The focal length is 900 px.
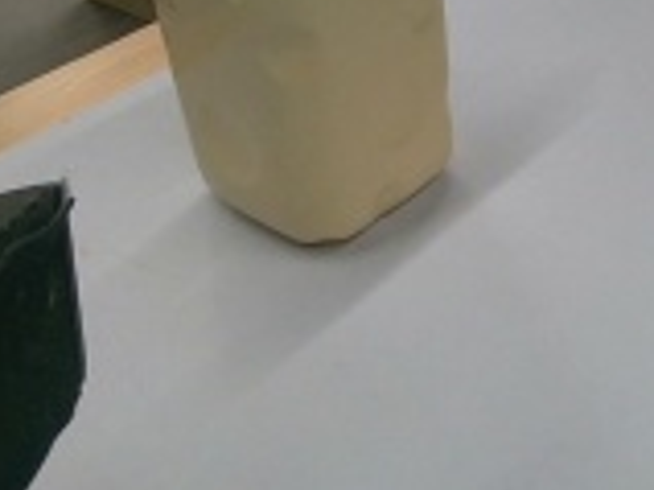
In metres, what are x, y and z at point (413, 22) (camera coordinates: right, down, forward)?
(0.030, -0.076, 0.297)

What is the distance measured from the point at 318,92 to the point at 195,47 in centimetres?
4.8

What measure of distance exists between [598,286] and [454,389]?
6.4cm

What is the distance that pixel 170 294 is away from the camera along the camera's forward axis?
1.067 feet

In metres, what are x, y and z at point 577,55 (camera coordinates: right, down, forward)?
(0.121, -0.091, 0.416)

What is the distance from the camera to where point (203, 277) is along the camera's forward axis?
329mm

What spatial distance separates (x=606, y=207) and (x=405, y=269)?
8.0 cm

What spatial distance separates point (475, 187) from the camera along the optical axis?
1.139 ft

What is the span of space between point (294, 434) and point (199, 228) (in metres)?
0.112

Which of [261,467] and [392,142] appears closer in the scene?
[261,467]

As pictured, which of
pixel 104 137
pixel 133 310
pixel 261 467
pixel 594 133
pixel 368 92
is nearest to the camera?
pixel 261 467

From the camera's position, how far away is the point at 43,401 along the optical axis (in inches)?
3.50

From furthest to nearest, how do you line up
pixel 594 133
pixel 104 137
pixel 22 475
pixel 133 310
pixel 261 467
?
1. pixel 104 137
2. pixel 594 133
3. pixel 133 310
4. pixel 261 467
5. pixel 22 475

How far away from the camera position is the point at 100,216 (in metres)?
0.368

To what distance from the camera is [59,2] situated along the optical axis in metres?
2.155

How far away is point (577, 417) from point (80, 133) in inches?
10.55

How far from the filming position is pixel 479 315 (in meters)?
0.294

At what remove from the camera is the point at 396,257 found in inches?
12.69

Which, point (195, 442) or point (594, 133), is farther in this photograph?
point (594, 133)

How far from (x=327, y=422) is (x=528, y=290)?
0.270ft

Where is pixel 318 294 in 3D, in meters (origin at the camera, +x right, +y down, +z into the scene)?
(-0.002, 0.016, 0.313)

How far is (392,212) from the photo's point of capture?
344mm
